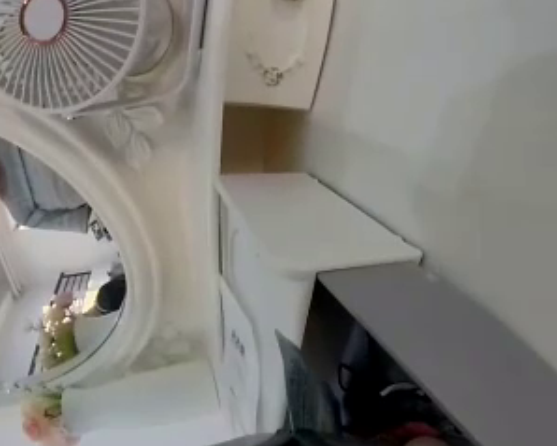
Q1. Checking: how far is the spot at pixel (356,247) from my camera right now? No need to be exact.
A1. Close to 137 mm.

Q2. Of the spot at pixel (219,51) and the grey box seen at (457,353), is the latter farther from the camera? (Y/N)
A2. N

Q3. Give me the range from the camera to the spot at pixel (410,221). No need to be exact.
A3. It's 149 mm away.

